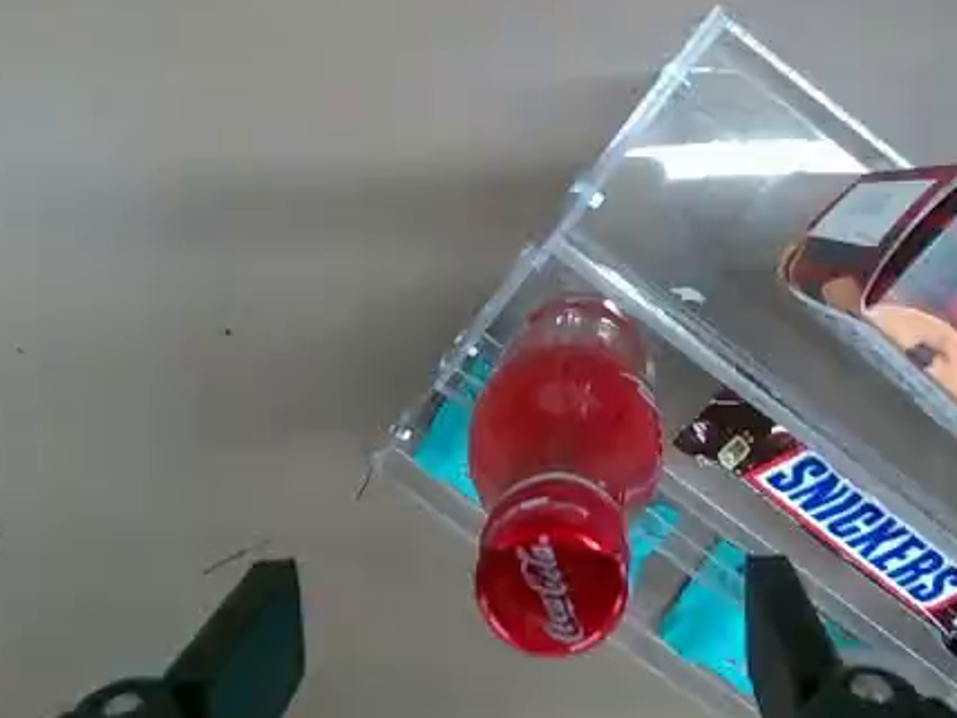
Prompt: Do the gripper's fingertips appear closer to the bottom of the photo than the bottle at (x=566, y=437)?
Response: Yes

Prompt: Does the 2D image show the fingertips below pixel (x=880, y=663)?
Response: No

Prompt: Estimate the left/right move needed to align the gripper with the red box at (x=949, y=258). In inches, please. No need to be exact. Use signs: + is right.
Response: 3

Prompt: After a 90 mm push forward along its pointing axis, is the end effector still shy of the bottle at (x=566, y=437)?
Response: No

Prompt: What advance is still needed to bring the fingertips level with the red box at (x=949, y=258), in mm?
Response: 22

